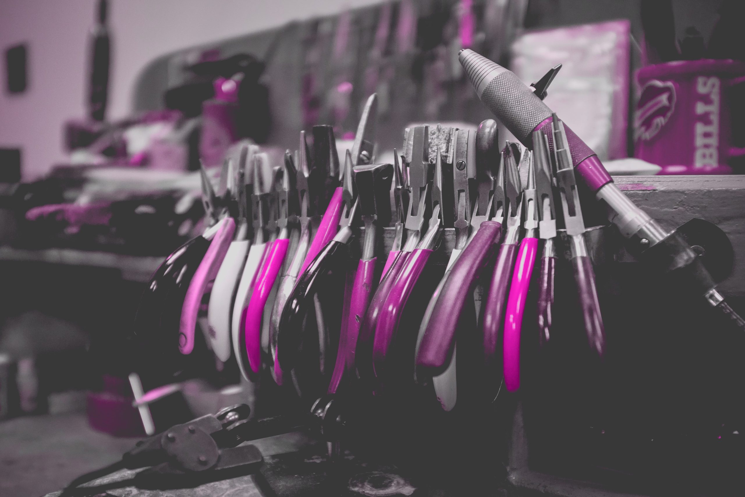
the knurled metal grip near <505, 95>, width
(Unit: metres)
0.021 metres
How far would I have to move to get from the knurled metal grip near <505, 95> to the metal tool jaw near <417, 185> in a straight line (metres)?
0.062 metres
Which has the lower depth value, the knurled metal grip near <505, 95> or the pink plastic handle grip near <517, 311>?
The pink plastic handle grip
The pink plastic handle grip near <517, 311>, length end to end (metres)?
0.064 metres
Roughly how long would you say the metal tool jaw near <417, 185> is (metres)?
0.064 metres
the depth at the metal tool jaw near <417, 185> (metres)?
0.305 metres
